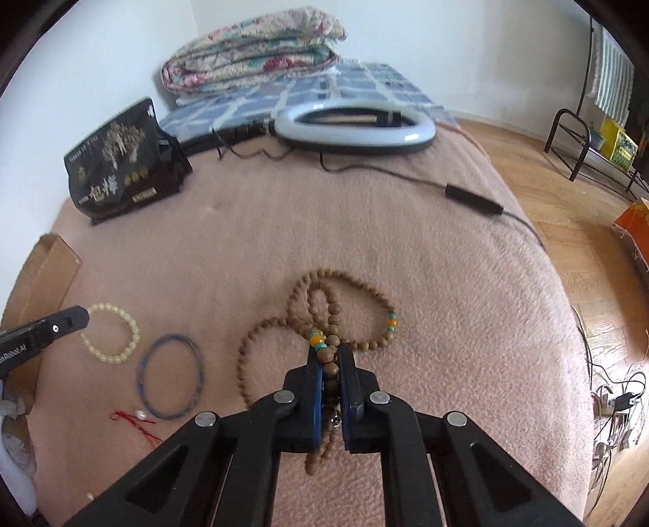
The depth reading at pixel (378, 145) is 10.9 inches.
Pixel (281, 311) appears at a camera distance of 7.2 inches.
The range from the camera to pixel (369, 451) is 2.4 inches.
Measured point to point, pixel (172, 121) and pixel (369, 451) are 40.4 inches apart.
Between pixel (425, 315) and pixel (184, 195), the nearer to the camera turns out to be pixel (425, 315).
